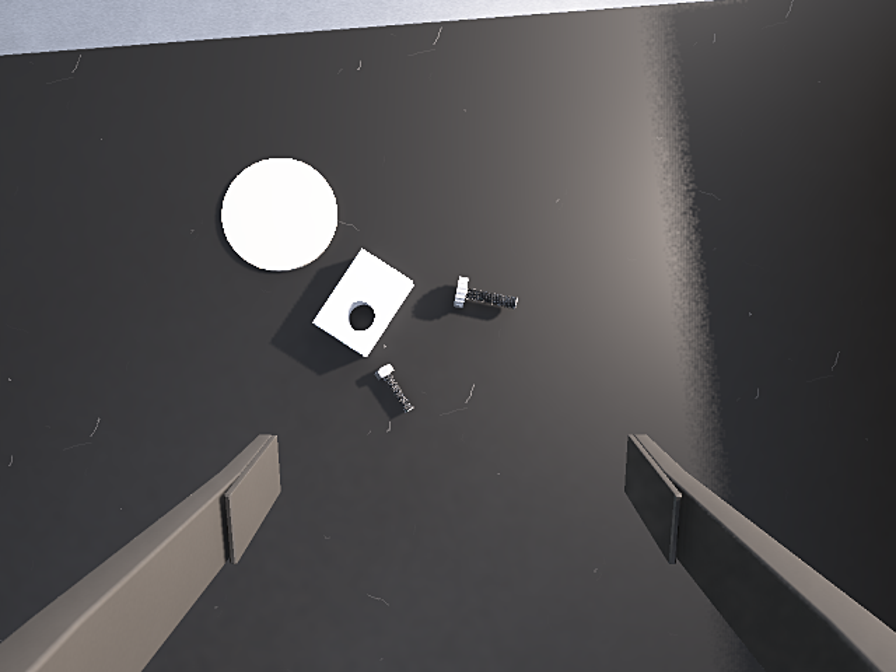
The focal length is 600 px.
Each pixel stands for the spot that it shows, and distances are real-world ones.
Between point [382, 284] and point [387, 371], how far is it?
6.7 cm
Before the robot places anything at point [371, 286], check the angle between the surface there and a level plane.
0°
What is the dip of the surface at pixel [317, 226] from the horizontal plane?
0°
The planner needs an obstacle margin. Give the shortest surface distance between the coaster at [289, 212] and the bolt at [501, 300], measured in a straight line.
10.7 cm
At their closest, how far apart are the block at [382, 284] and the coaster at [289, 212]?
2.9 cm
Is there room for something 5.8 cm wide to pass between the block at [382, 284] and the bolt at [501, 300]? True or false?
False
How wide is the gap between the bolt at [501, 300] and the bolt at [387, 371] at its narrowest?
6.7 cm
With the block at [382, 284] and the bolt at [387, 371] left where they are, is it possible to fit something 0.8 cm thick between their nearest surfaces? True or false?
True
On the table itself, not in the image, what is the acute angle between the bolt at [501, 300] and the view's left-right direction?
11°
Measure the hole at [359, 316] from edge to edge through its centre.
2.3 cm
